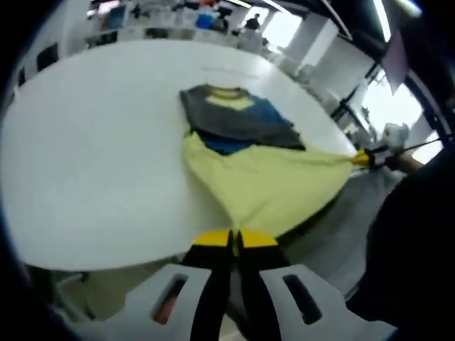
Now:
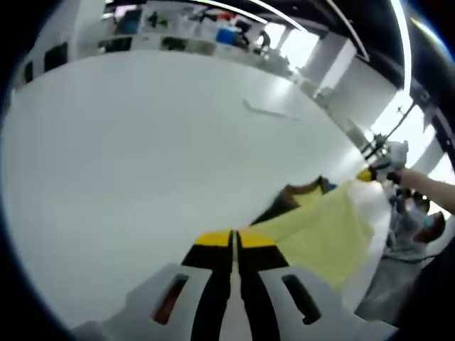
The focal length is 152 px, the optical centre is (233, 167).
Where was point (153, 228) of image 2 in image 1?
[133, 108]
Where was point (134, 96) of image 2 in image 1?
[128, 67]
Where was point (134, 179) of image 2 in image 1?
[128, 95]
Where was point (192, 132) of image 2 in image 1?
[160, 78]
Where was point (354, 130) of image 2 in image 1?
[331, 101]
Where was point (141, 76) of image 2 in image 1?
[131, 57]
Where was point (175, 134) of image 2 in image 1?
[151, 80]
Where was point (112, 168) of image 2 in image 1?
[117, 93]
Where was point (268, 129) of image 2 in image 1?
[212, 77]
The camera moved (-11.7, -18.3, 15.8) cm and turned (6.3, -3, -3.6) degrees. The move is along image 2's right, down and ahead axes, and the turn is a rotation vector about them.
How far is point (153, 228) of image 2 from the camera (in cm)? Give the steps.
In image 1: (133, 108)
Lens distortion: too large to triangulate
Depth ~ 14.0 cm
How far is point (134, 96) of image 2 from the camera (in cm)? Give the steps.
In image 1: (128, 67)
Lens distortion: too large to triangulate
Depth ~ 26.2 cm
